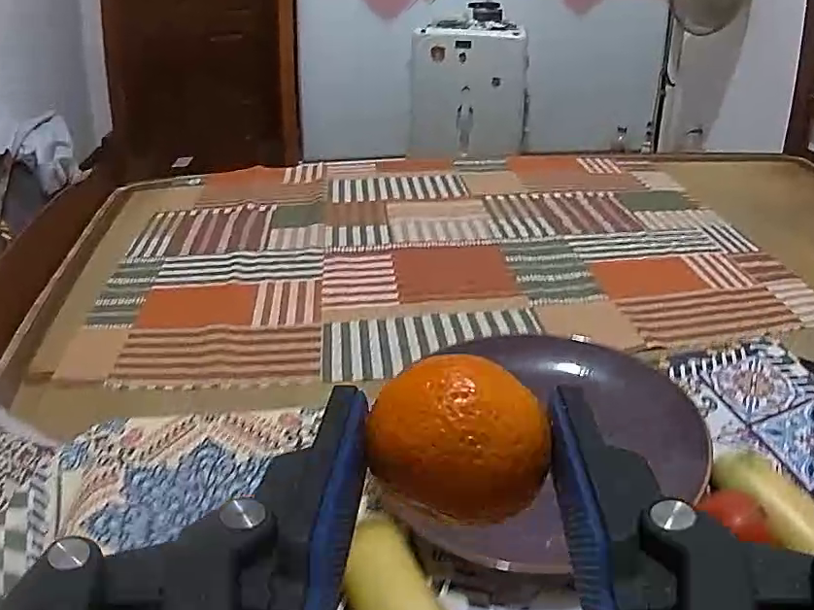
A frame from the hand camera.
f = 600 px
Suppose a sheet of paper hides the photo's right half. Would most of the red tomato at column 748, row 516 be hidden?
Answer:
yes
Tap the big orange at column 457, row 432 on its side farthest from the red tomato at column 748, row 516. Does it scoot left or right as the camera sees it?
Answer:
right
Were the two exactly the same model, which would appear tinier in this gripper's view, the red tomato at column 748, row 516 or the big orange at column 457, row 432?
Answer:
the red tomato
